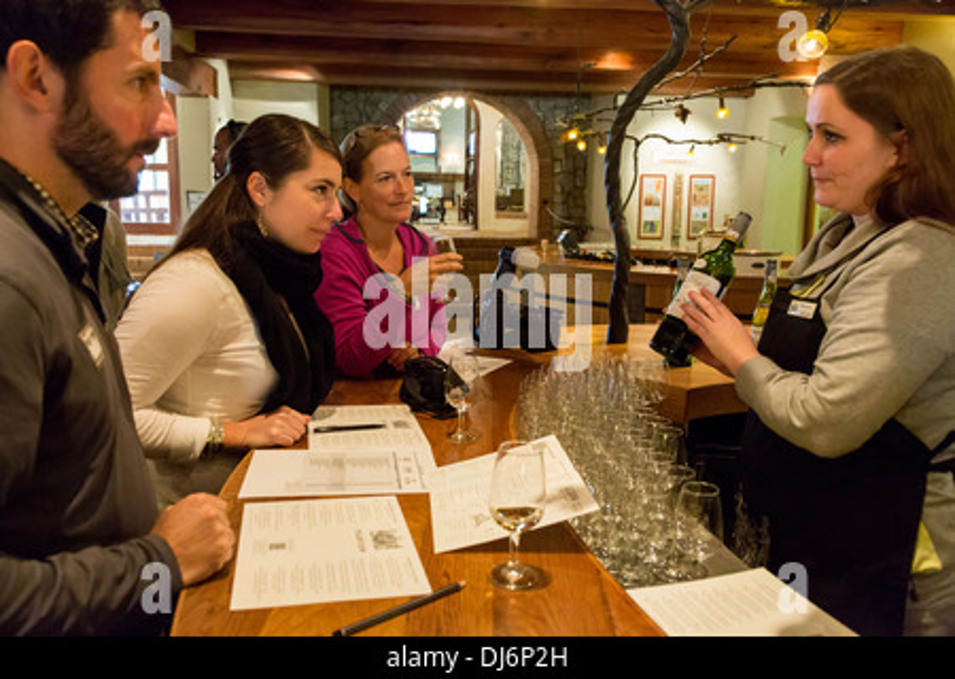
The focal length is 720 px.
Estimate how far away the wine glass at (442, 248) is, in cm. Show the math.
Endpoints: (439, 235), (451, 300)
Real span ≈ 25.6 cm
Span in the image = √((451 − 439)² + (300 − 235)²) = 66 px
Depth = focal length × real span ÷ span in the image = 720 × 25.6 ÷ 66 = 279.3 cm
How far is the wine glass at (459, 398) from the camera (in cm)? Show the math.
Endpoints: (462, 352), (457, 443)
Real span ≈ 24.7 cm
Span in the image = √((462 − 457)² + (443 − 352)²) = 91 px
Depth = focal length × real span ÷ span in the image = 720 × 24.7 ÷ 91 = 195.4 cm
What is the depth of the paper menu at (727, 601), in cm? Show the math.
Endpoints: (628, 590), (855, 635)
Real span ≈ 35.9 cm
Span in the image = √((855 − 628)² + (635 − 590)²) = 231 px
Depth = focal length × real span ÷ span in the image = 720 × 35.9 ÷ 231 = 111.9 cm
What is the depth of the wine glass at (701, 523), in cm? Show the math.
Endpoints: (698, 481), (698, 576)
Real span ≈ 17.3 cm
Span in the image = 576 − 481 = 95 px
Depth = focal length × real span ÷ span in the image = 720 × 17.3 ÷ 95 = 131.1 cm
